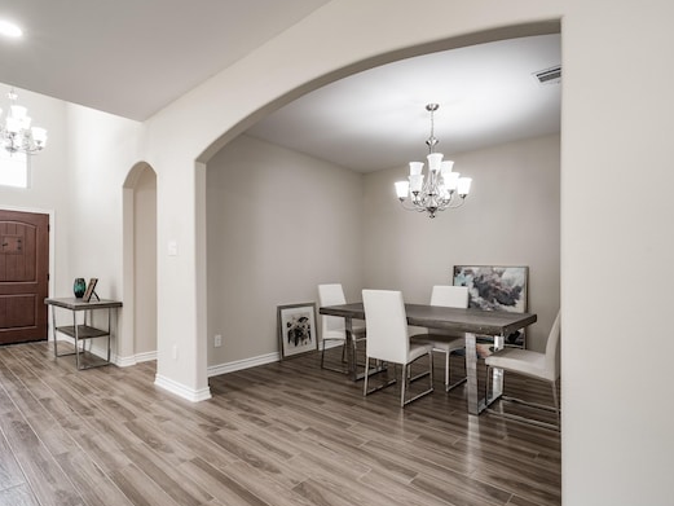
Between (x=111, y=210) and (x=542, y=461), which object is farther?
(x=111, y=210)

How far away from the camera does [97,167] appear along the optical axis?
5.01 metres

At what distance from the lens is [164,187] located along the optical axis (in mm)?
3589

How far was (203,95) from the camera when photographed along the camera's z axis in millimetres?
3165

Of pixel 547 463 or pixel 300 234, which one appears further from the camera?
pixel 300 234

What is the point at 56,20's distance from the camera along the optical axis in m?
2.32

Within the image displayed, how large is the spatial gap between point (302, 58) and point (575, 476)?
252cm

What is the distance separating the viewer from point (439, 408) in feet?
10.1

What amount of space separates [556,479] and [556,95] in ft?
10.0

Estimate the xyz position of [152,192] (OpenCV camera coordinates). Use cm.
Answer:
(-235, -77, 466)

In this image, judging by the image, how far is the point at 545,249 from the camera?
4392 mm

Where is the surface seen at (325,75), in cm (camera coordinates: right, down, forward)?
(-7, -105, 222)

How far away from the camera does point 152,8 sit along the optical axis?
222 centimetres

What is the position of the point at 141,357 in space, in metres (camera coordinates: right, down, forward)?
(-2.41, 1.29, 4.46)

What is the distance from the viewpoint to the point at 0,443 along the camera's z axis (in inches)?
93.6

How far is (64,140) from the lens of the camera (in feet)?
19.6

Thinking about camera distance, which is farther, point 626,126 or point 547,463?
point 547,463

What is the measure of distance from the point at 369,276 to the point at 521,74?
3634 millimetres

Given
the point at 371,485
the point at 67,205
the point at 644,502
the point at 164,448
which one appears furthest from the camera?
the point at 67,205

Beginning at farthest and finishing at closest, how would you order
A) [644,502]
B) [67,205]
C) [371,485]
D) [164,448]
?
1. [67,205]
2. [164,448]
3. [371,485]
4. [644,502]

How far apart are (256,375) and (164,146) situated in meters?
2.54

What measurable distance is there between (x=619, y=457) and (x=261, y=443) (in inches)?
76.9

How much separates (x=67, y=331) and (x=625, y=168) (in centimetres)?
552
